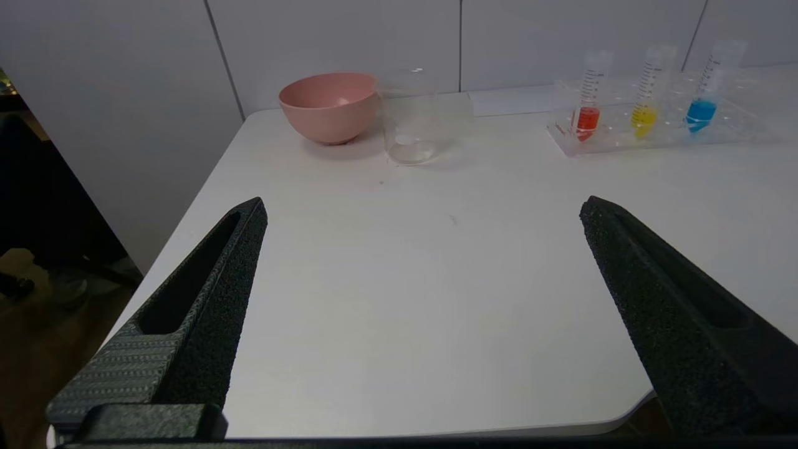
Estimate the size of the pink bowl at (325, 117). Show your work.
True size: about 12.9 cm
Edges: (285, 114), (378, 103)
Apparent size = sqrt((378 - 285)^2 + (114 - 103)^2) = 94 px
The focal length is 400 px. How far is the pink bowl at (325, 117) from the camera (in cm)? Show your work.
Depth = focal length * true size / apparent size = 400 * 12.9 / 94 = 54.9 cm
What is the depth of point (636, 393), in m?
0.279
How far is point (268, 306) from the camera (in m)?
0.369
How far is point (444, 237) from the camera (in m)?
0.417
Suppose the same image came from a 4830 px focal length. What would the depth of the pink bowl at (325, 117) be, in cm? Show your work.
Depth = focal length * true size / apparent size = 4830 * 12.9 / 94 = 662.8 cm
